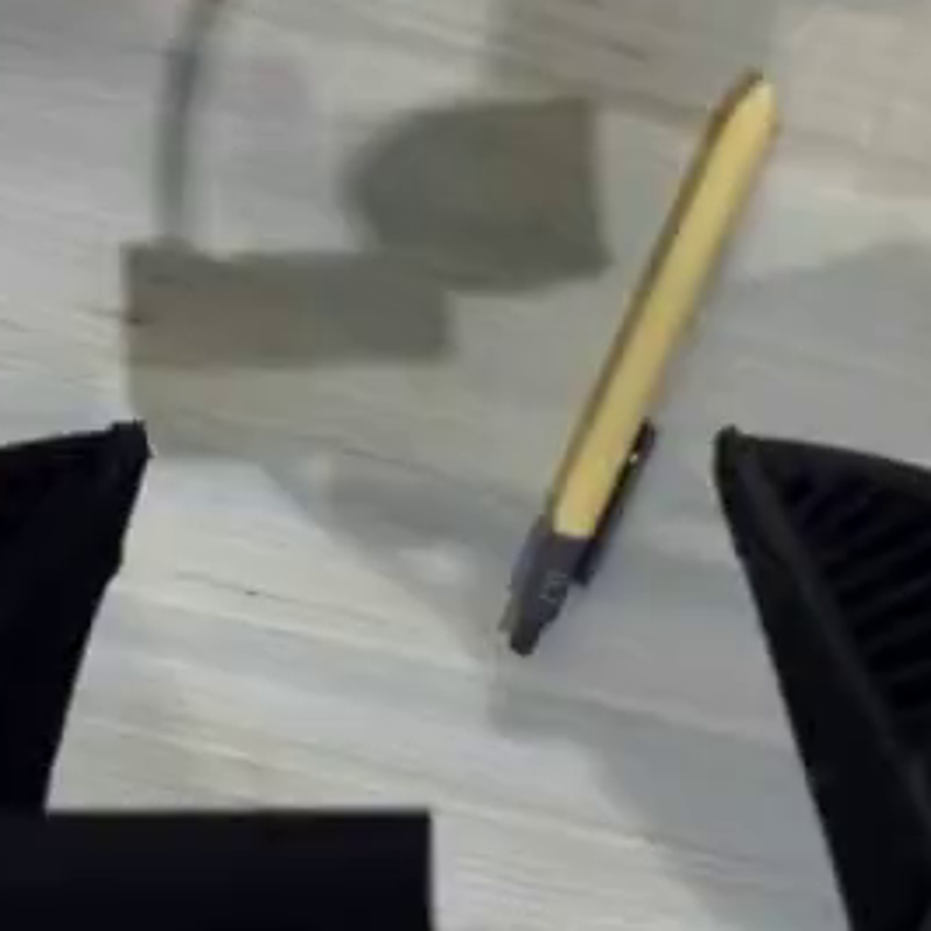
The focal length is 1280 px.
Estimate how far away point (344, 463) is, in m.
0.309
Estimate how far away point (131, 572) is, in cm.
31.9
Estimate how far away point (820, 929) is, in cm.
35.0
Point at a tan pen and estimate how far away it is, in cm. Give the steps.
Location: (614, 435)
Endpoints: (519, 652), (767, 84)
Size in pixels = √((767 - 519)² + (652 - 84)²) = 620 px
True size ≈ 14.6 cm
Distance from the camera = focal length × true size / size in pixels = 1280 × 14.6 / 620 = 30.1 cm
